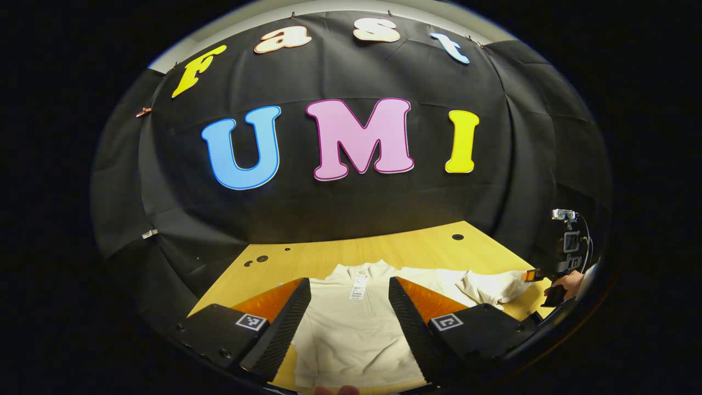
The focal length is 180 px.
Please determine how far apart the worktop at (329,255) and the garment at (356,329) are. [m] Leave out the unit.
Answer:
0.396
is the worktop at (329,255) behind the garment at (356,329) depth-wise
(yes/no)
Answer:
yes
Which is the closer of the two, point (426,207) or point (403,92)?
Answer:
point (403,92)
